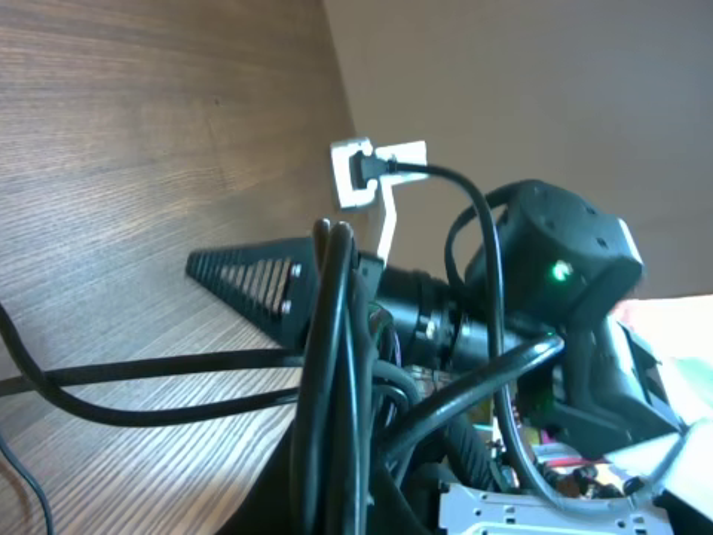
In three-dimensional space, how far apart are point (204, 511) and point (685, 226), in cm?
around 83.7 cm
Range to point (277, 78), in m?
around 0.628 m
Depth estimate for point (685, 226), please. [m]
around 0.818 m
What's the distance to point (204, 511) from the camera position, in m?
around 0.400 m
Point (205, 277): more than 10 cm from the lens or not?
yes
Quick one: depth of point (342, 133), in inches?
around 32.6 in
